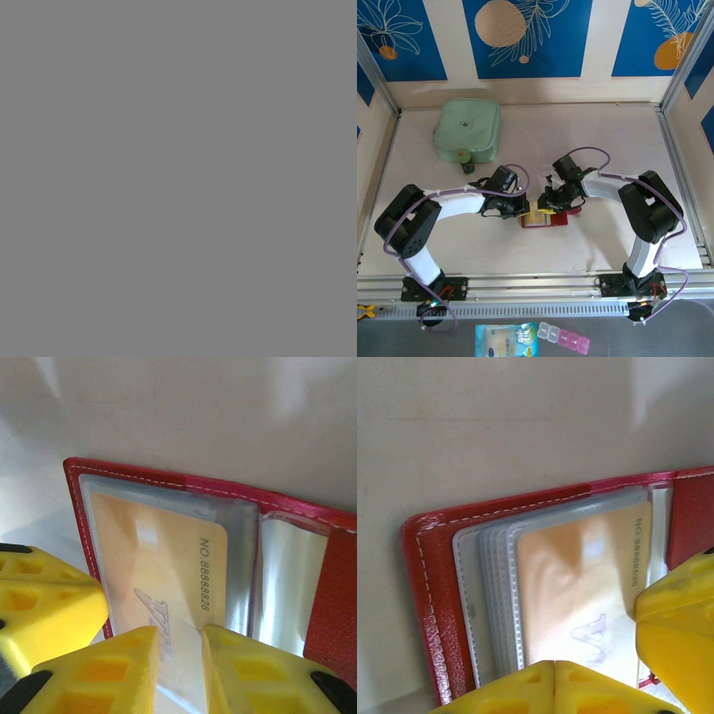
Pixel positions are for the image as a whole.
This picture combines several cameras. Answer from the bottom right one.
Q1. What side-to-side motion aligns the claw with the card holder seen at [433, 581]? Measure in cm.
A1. 2.9cm left.

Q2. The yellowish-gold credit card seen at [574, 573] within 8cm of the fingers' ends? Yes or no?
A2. Yes.

